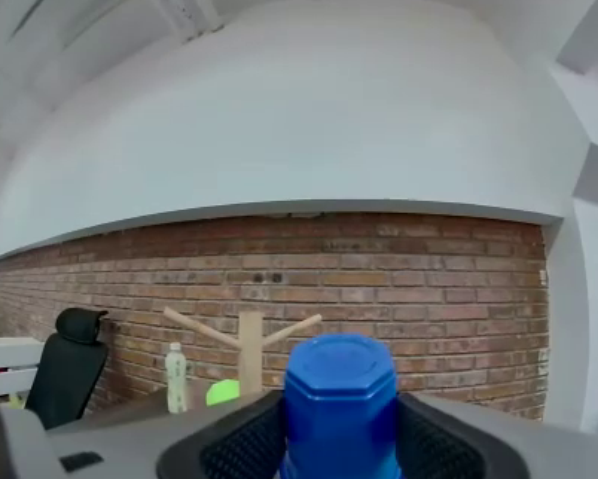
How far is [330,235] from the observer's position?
31.47 inches

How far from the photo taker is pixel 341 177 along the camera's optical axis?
2.310 feet

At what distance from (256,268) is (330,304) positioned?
30.2 cm

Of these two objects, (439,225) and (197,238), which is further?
(197,238)

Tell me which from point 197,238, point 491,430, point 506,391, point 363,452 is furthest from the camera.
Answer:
point 197,238

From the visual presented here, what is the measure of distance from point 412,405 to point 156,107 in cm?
150.6

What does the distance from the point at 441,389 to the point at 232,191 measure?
38.76 inches

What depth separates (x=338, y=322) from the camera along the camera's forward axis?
70.0 cm

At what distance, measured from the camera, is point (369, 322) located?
26.62 inches

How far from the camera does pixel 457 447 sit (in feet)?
0.137

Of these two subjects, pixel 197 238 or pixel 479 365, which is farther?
pixel 197 238

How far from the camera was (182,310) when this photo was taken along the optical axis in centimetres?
84.7

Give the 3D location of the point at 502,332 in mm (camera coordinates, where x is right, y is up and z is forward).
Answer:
(714, -305, 548)

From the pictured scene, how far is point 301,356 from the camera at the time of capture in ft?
0.323

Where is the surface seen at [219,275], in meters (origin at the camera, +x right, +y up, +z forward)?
(-0.309, -0.133, 0.851)

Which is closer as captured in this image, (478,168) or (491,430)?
(491,430)

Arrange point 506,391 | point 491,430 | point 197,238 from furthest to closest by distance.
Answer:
1. point 197,238
2. point 506,391
3. point 491,430

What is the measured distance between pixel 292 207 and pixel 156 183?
0.591 metres

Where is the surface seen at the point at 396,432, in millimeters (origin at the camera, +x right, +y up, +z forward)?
(45, -93, 77)

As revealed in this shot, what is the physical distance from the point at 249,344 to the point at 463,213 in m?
0.788

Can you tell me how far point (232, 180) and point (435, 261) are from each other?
75.8 cm

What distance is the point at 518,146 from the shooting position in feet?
1.984

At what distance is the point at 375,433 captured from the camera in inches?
2.92
